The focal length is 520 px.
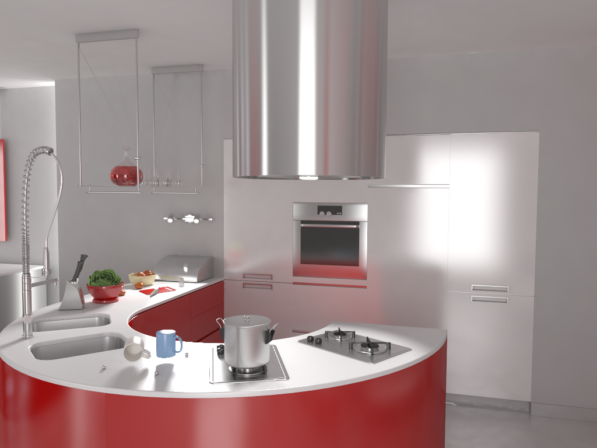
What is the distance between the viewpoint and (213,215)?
171 inches

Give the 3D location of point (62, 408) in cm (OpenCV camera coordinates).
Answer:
(-89, 69, 195)

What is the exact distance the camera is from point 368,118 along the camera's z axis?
1960 millimetres

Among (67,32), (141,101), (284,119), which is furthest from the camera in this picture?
(141,101)

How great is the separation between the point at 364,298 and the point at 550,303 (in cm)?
133

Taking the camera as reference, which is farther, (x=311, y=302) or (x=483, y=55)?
(x=311, y=302)

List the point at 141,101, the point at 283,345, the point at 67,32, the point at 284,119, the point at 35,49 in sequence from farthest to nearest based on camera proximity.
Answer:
the point at 141,101 → the point at 35,49 → the point at 67,32 → the point at 283,345 → the point at 284,119

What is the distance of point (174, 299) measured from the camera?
3561 mm

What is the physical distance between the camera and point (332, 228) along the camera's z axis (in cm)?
407

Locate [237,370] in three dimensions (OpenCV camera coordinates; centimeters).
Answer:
(-24, 57, 203)

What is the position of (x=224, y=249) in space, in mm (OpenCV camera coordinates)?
(-621, 217, 4321)

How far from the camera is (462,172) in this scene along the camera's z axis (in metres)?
3.78

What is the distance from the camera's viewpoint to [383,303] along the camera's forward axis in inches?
157

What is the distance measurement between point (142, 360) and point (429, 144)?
2.60 meters

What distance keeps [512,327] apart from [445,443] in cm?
100

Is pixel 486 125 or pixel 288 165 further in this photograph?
pixel 486 125

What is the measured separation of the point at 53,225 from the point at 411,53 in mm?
3658

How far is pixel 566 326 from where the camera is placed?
3651 millimetres

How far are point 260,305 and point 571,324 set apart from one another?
2.32 metres

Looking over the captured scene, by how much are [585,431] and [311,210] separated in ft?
8.01

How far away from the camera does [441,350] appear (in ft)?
8.06

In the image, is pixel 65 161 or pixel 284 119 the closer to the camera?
pixel 284 119

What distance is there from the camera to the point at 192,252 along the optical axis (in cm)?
440
